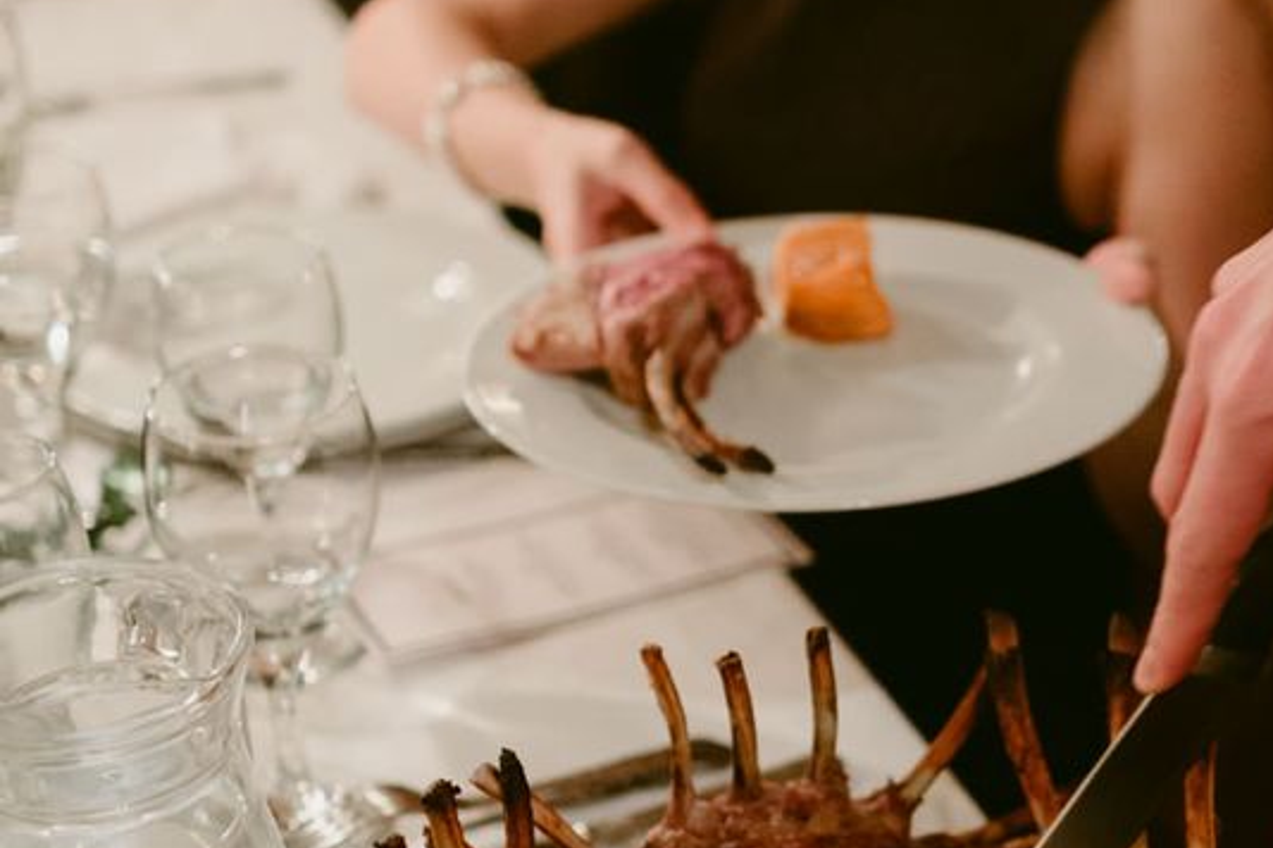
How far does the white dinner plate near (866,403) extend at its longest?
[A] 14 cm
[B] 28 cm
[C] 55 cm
B
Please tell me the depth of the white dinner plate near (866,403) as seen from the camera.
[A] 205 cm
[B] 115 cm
B
